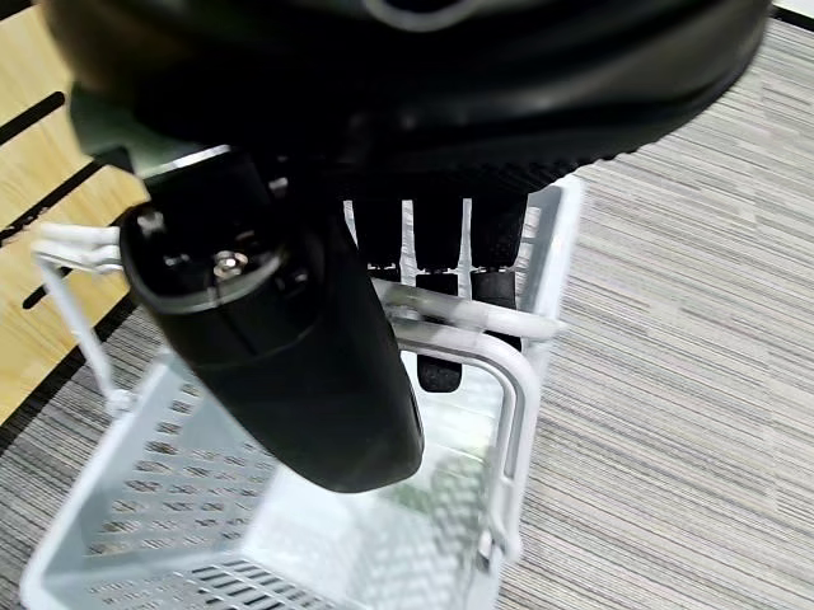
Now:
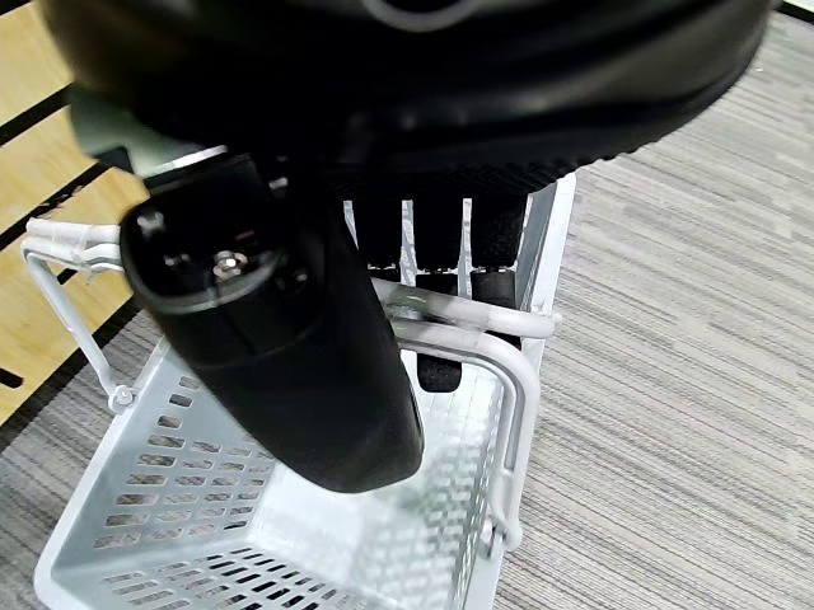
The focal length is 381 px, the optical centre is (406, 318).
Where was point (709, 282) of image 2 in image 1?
[678, 269]
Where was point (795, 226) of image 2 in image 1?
[759, 210]
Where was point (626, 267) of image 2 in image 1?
[598, 259]
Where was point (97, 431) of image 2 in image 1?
[76, 453]
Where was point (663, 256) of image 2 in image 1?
[633, 246]
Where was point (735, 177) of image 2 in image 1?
[699, 166]
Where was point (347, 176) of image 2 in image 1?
on the gripper
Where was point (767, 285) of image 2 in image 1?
[735, 268]
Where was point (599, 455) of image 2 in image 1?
[581, 443]
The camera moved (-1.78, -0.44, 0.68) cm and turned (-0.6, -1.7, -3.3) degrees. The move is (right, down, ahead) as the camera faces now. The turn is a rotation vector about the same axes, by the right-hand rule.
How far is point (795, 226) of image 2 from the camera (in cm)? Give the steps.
Same point in image 1: (759, 210)
Lens distortion: small
Without the rotation = (759, 210) rotated by (0.6, 1.7, 3.3) degrees = (788, 224)
Disparity in x = 788 - 795 = -7 px, too small to triangulate
Depth ~ 100.0 cm
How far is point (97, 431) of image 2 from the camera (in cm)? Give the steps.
Same point in image 1: (76, 453)
Lens distortion: small
Without the rotation = (76, 453) rotated by (0.6, 1.7, 3.3) degrees = (90, 427)
Disparity in x = 90 - 97 = -7 px, too small to triangulate
Depth ~ 59.7 cm
